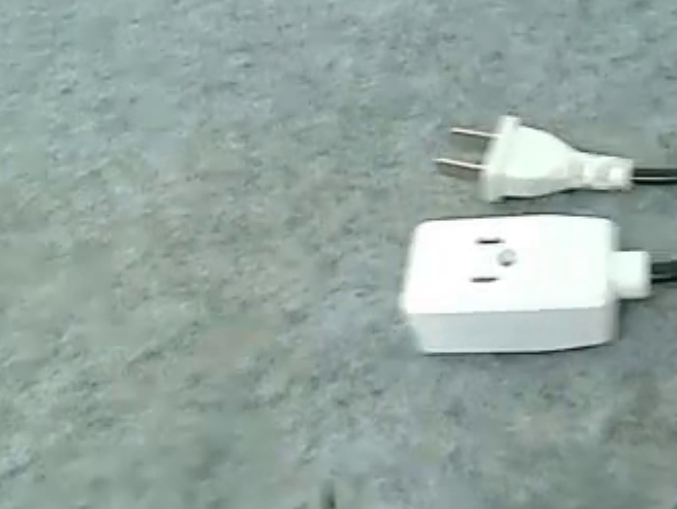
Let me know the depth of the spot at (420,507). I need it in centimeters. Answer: Estimated at 20.8 centimeters.
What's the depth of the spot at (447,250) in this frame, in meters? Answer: Close to 0.232 meters.
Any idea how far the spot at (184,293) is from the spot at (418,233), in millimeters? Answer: My estimate is 75 millimeters.
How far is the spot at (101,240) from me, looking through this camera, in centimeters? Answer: It's about 29.9 centimeters away.
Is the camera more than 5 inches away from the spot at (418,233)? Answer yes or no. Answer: yes
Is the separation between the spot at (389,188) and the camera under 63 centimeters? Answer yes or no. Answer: yes
